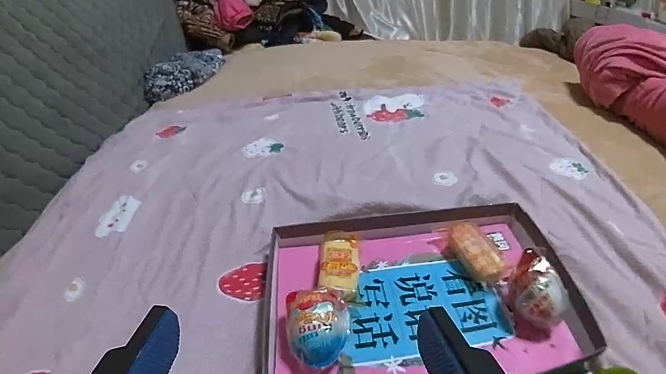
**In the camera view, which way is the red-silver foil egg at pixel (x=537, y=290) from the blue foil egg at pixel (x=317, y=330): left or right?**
Right

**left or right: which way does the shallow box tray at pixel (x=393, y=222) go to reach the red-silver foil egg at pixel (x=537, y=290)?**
Right

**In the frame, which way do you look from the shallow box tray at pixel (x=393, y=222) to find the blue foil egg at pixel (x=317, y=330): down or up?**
Down

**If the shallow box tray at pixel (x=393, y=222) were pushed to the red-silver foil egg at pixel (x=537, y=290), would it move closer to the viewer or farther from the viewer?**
Closer

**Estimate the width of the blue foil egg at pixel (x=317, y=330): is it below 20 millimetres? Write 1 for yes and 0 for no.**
0

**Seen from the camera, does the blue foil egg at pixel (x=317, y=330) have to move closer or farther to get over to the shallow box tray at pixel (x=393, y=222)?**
Farther

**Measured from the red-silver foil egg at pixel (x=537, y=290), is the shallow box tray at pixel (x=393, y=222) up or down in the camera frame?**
Up

